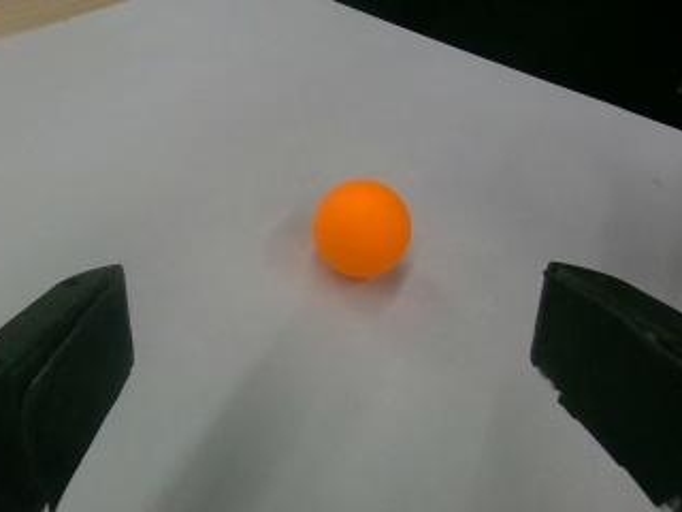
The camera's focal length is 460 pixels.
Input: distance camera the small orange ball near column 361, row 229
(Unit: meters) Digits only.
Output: 0.174
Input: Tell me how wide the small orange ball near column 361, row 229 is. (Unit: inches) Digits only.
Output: 1.5
